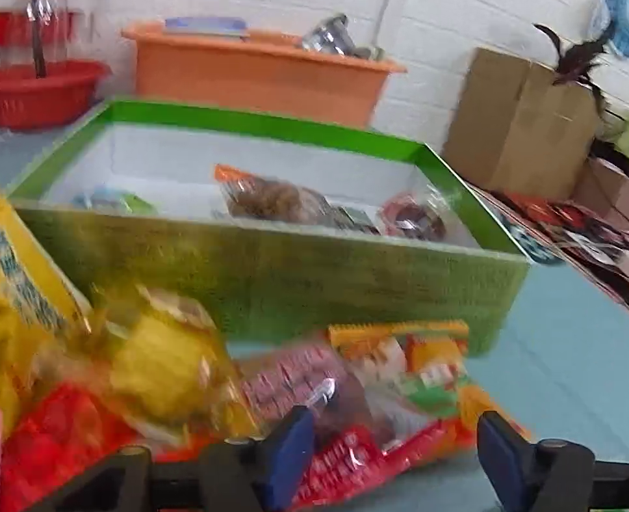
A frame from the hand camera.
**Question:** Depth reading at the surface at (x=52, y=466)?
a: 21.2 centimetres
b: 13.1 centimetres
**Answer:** b

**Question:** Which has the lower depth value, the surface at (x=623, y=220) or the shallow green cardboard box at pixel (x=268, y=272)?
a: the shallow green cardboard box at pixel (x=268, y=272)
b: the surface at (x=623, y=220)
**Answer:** a

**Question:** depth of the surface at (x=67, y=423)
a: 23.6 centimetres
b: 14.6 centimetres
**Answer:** b

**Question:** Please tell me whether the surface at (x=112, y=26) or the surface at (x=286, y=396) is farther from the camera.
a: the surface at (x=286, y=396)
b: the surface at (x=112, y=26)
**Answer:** b

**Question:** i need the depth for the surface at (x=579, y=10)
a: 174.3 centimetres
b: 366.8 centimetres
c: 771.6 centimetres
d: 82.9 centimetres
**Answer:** d

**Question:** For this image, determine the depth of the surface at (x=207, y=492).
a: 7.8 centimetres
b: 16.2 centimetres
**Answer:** a

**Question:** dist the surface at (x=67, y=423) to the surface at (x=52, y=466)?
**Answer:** 1.8 centimetres

